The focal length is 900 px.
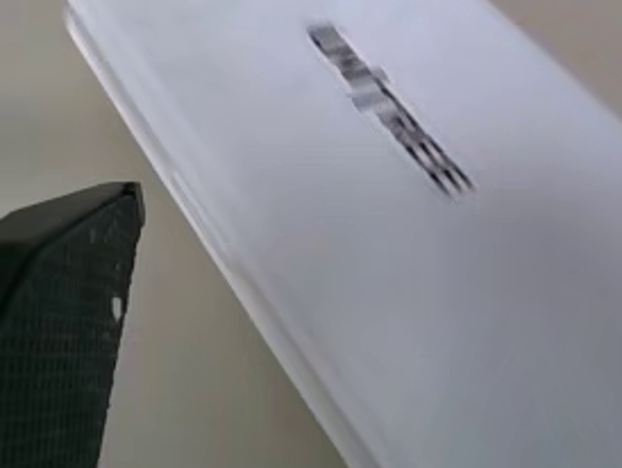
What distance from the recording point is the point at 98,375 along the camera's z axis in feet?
0.293

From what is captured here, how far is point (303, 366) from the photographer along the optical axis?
0.195 metres

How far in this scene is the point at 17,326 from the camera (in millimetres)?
71

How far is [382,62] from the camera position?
241 mm

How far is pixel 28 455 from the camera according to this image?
0.072m

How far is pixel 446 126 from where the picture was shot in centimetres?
22.9

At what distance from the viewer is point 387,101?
23.3 cm

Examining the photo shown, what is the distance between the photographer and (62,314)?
8.0cm
